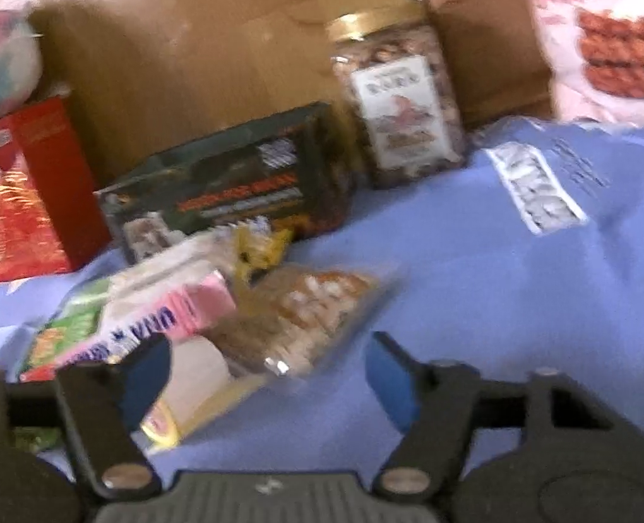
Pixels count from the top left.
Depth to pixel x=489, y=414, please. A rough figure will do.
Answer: Roughly 9 cm.
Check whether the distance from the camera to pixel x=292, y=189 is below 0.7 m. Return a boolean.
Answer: True
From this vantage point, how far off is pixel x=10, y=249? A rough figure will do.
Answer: Roughly 49 cm.
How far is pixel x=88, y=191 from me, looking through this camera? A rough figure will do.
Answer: Roughly 52 cm.
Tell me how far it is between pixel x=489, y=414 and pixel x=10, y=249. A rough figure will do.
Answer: Roughly 58 cm.
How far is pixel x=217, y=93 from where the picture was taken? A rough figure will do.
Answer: Roughly 50 cm.
